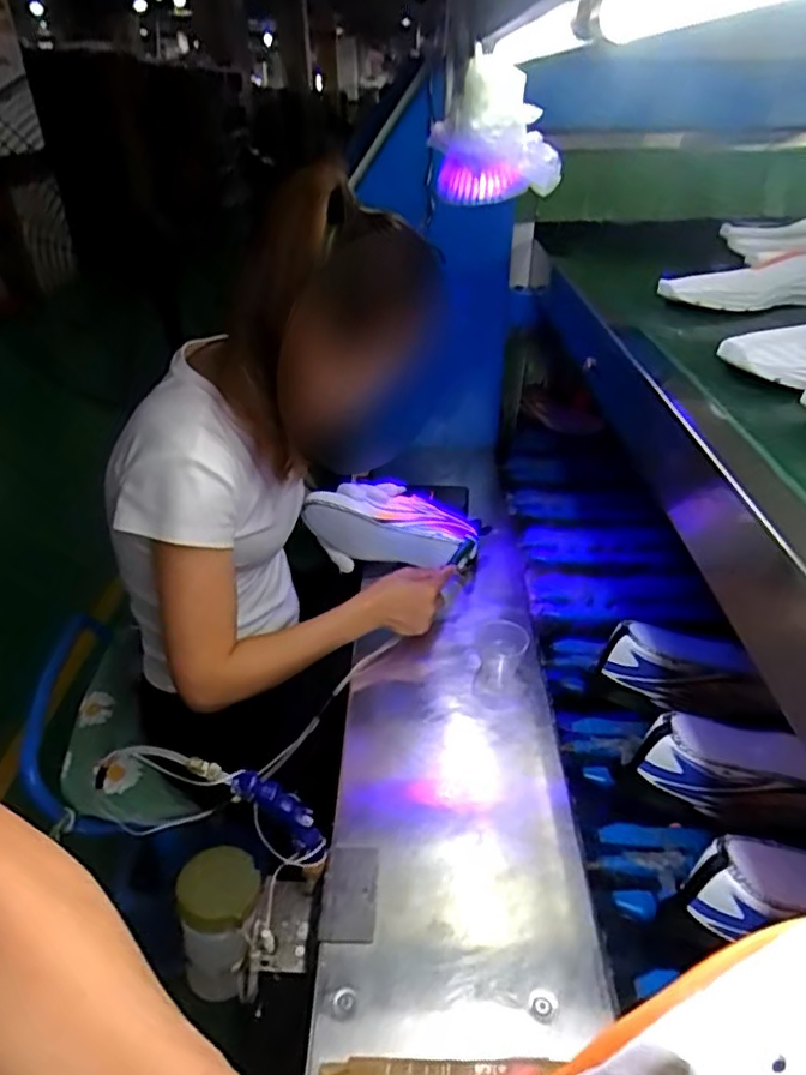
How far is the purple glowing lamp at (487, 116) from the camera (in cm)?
64.1
